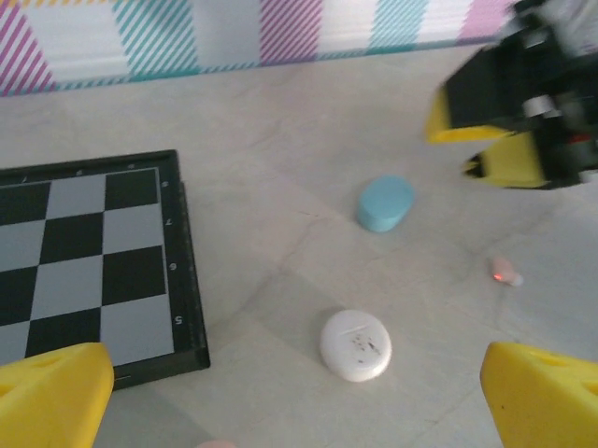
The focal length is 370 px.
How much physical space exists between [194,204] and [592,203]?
412mm

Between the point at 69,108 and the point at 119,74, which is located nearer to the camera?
the point at 69,108

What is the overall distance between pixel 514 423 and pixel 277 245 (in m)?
0.249

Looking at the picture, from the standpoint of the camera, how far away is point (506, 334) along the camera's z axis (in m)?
0.284

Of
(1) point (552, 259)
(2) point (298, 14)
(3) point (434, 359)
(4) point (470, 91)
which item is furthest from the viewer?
(2) point (298, 14)

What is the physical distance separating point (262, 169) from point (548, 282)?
0.927ft

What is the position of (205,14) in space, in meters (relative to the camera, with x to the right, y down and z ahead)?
(-0.110, -0.262, 0.452)

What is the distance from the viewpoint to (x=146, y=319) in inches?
8.87

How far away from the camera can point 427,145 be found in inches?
16.61

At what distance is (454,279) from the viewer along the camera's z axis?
1.022ft

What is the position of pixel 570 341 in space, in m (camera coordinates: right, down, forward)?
(0.217, 0.091, 0.285)

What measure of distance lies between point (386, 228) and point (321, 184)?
0.264 feet

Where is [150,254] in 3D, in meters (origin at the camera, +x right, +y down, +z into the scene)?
(-0.099, 0.020, 0.254)

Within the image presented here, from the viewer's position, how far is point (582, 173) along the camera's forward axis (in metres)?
0.264

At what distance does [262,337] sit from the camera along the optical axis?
267 mm

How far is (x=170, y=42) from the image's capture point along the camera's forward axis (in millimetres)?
460

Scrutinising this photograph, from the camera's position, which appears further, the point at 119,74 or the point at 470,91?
the point at 119,74

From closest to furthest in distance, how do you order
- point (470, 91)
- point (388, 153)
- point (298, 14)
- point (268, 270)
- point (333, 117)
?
1. point (470, 91)
2. point (268, 270)
3. point (388, 153)
4. point (333, 117)
5. point (298, 14)

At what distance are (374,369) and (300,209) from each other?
158 mm

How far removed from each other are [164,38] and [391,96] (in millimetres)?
297

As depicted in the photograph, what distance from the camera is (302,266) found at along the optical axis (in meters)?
0.307

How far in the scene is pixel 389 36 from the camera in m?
0.568

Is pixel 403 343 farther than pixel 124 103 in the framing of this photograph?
No
